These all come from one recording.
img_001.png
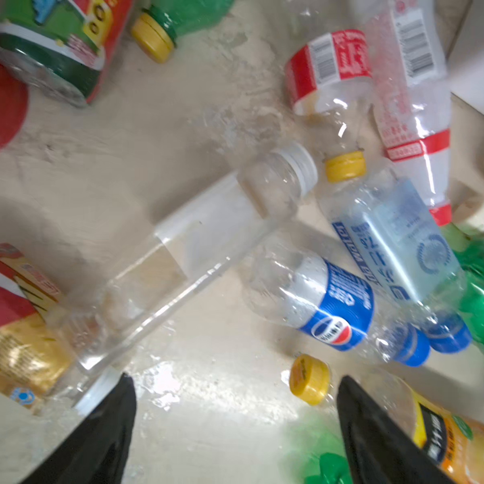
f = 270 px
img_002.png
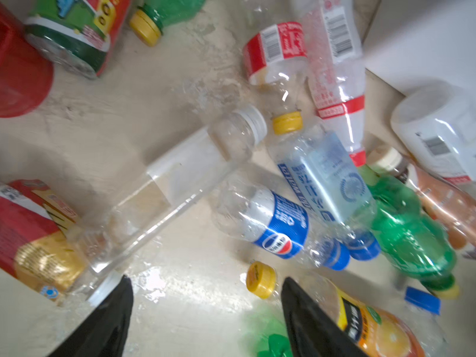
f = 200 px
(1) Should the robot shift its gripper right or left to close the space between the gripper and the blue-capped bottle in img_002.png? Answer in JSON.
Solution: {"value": "right"}
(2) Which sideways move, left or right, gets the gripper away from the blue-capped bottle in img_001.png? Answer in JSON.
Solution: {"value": "left"}
